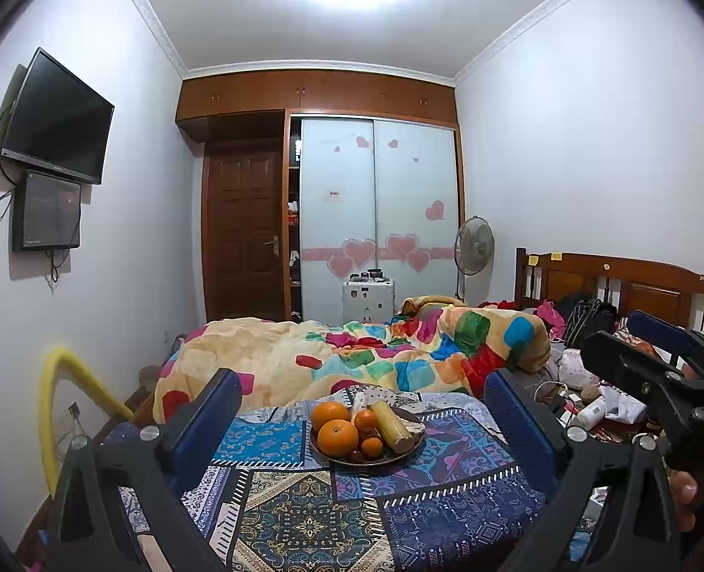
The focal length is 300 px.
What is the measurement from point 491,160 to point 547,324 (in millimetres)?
1334

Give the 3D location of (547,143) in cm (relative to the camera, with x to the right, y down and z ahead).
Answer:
(116.2, -86.0, 133.1)

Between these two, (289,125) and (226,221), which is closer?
(289,125)

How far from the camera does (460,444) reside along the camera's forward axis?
0.411 m

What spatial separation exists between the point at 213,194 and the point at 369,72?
1882mm

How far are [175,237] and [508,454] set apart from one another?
2654 millimetres

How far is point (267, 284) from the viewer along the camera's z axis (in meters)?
2.790

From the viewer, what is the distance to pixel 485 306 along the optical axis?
158.4 cm

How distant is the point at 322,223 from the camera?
2283 mm

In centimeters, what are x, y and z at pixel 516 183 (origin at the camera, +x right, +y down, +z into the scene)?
(111.0, -70.3, 169.0)

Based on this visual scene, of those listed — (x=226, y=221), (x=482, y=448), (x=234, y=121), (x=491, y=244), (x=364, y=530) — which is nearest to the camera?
(x=364, y=530)

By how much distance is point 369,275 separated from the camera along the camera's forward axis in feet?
7.024

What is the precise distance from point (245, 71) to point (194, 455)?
2.811 m

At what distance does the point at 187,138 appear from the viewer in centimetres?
225.7

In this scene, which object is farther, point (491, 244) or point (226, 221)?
point (226, 221)

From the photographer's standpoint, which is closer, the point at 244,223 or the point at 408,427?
the point at 408,427

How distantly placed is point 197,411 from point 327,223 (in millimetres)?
2271

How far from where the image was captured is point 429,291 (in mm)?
2439

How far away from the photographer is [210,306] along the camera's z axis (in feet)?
8.986

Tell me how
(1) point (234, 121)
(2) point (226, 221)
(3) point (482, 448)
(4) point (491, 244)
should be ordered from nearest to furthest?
(3) point (482, 448), (4) point (491, 244), (1) point (234, 121), (2) point (226, 221)

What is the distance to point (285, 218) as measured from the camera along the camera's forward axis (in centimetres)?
219.4

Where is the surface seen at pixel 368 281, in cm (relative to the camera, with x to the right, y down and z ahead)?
(11.5, -3.2, 206.2)

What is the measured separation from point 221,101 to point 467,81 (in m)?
2.161
